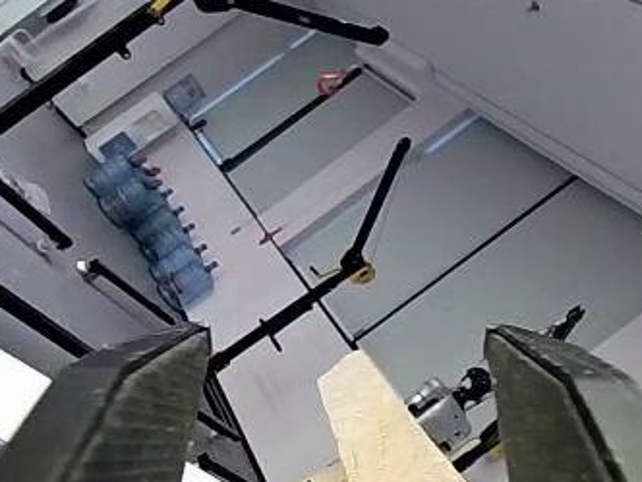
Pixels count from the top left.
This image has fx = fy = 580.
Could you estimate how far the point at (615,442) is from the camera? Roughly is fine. 58mm
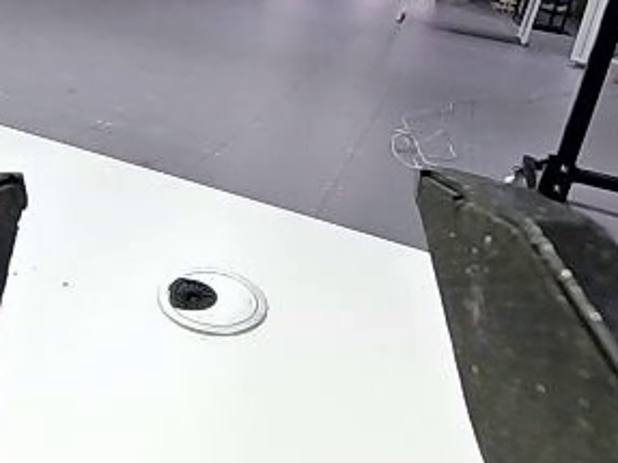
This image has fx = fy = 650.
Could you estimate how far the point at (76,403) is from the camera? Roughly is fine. 270mm
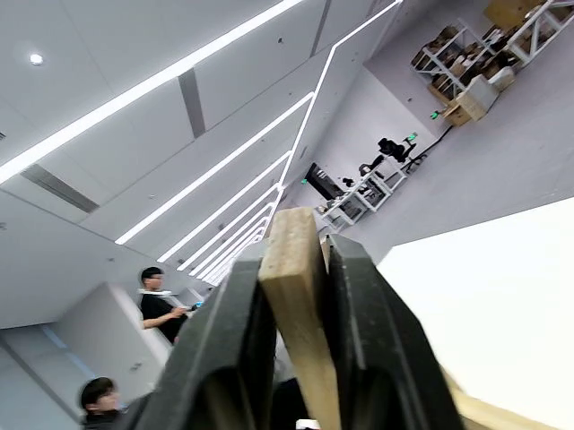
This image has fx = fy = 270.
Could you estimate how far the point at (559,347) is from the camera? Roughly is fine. 247mm
